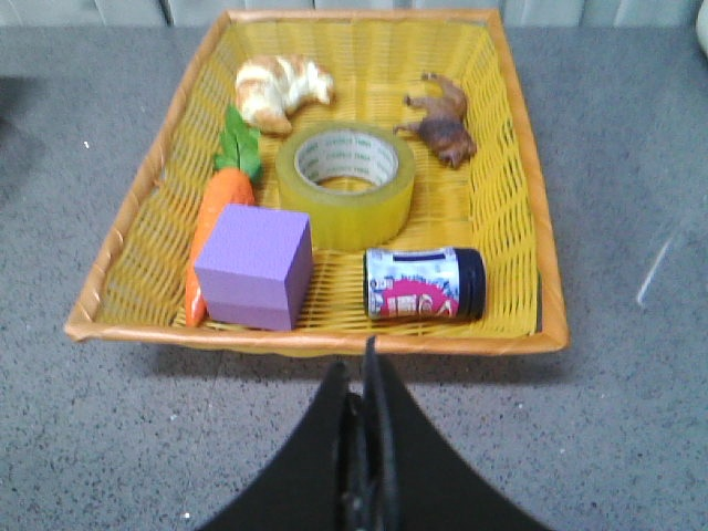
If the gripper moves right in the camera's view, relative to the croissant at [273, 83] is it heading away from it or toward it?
away from it
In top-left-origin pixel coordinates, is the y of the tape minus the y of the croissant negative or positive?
positive
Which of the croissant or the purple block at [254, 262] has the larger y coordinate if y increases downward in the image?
the purple block
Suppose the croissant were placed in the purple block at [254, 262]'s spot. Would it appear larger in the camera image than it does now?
yes
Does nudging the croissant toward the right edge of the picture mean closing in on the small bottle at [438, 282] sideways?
yes
